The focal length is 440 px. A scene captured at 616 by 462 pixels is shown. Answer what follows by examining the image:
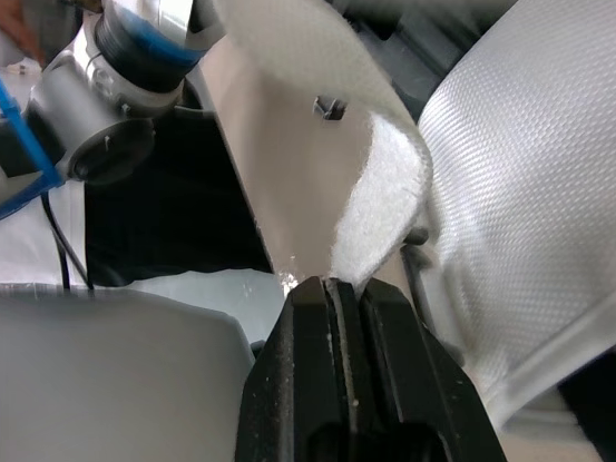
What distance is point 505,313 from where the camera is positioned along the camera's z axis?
0.12 m

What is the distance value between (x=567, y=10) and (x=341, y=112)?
0.10m

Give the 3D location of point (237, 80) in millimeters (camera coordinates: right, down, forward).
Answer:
(-44, -95, 280)

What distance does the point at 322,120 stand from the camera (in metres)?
0.21

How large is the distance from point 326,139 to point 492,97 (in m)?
0.09

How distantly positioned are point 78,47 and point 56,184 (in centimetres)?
8.7

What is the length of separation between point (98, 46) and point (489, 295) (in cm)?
23.5

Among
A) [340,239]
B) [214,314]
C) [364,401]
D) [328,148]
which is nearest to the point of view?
[364,401]

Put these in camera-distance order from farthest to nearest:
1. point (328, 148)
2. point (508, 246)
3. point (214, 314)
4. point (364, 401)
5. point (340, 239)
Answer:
point (214, 314) → point (328, 148) → point (508, 246) → point (340, 239) → point (364, 401)

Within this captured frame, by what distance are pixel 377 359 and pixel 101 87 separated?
0.25 meters

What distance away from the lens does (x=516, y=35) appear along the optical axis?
0.12 meters

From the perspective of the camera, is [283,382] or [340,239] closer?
[283,382]

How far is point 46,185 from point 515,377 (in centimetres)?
27.9

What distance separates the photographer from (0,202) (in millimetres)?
261

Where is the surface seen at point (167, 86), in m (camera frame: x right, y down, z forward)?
(-0.084, -0.086, 0.264)

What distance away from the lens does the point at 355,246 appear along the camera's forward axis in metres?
0.08

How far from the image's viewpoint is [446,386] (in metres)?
0.06

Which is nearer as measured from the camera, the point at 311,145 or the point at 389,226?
the point at 389,226

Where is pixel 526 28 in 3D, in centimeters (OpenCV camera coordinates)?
(6.0, -5.5, 12.2)

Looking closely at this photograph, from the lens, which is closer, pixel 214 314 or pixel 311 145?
pixel 311 145

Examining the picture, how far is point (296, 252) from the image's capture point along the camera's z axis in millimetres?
228

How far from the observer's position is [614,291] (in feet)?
0.32

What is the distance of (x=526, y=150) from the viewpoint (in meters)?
0.12
